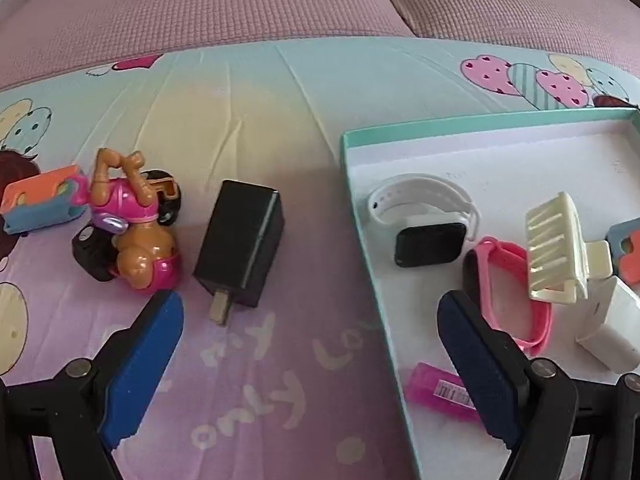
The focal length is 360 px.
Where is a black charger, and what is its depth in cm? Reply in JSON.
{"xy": [241, 242], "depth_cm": 16.0}
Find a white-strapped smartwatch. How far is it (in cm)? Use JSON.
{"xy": [418, 224], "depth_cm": 16.3}
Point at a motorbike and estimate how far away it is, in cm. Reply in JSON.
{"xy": [132, 222], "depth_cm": 16.4}
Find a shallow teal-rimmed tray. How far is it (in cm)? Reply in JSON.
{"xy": [489, 127], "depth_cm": 21.6}
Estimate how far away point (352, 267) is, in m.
0.19
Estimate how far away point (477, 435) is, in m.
0.13
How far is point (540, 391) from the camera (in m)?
0.06
